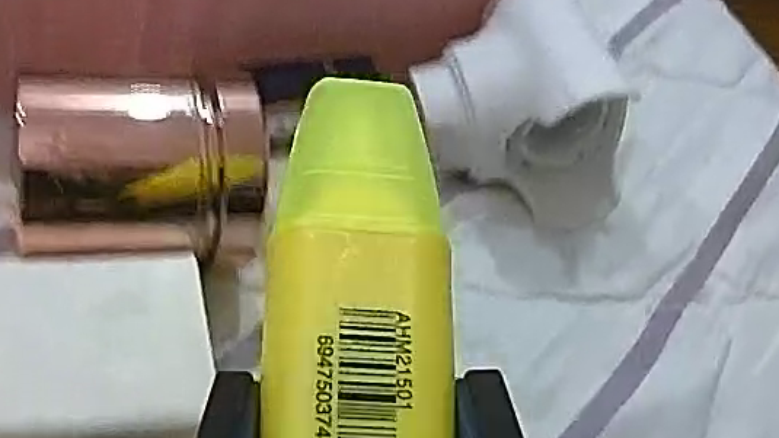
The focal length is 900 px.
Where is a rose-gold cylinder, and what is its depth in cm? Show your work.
Position in the image: (131, 165)
Opposite edges: (138, 251), (143, 80)
Span in pixels = sqrt((143 - 138)**2 + (251 - 80)**2) = 171 px
Real span ~ 3.5 cm
Depth = focal length * real span / span in pixels = 900 * 3.5 / 171 = 18.4 cm
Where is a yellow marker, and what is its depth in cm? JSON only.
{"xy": [357, 256], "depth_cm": 12.2}
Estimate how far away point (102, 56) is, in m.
0.220
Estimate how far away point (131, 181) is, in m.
0.174
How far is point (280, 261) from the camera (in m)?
0.122
